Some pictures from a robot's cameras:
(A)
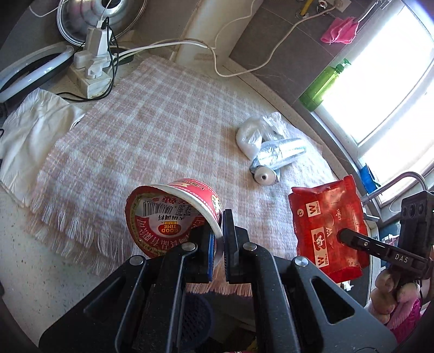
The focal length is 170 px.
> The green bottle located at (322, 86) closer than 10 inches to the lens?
No.
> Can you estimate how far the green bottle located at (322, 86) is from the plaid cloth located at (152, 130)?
24.9 inches.
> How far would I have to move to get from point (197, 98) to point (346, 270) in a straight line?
16.2 inches.
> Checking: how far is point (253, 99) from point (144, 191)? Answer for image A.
20.8 inches.
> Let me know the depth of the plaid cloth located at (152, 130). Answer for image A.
9.4 inches.
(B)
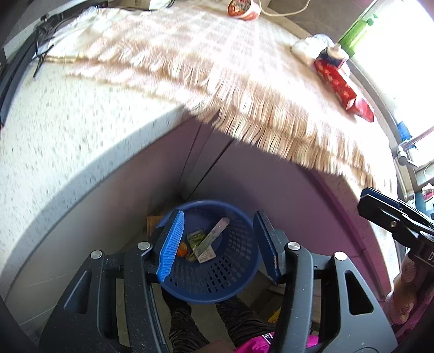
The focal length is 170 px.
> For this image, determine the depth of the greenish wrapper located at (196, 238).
20.8 inches.
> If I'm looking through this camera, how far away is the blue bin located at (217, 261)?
19.0 inches.
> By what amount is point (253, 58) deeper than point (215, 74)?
1.5 inches.
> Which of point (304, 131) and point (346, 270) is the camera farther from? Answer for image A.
Point (304, 131).
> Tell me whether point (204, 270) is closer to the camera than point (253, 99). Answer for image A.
Yes.
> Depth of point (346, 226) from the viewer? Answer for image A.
6.3 inches.
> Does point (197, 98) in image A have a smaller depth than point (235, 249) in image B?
Yes.
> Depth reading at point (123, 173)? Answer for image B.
6.6 inches.
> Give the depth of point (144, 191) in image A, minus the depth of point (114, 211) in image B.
-5.6 inches.
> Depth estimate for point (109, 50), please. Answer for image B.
4.3 inches.
